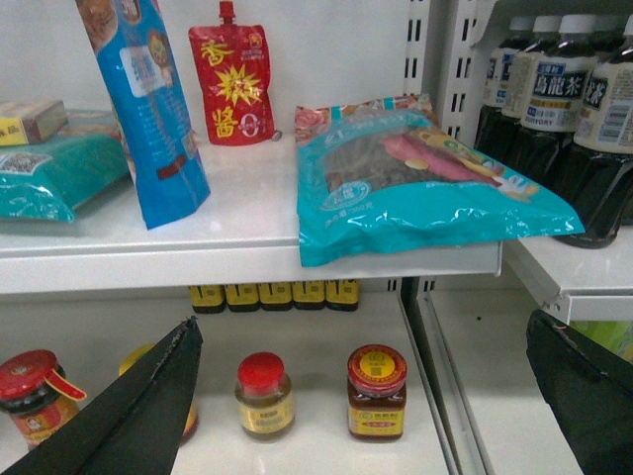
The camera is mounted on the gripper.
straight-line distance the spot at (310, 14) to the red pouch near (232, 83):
144 mm
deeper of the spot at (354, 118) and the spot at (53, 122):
the spot at (354, 118)
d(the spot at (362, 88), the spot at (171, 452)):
595 mm
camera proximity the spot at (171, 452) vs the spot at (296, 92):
the spot at (171, 452)
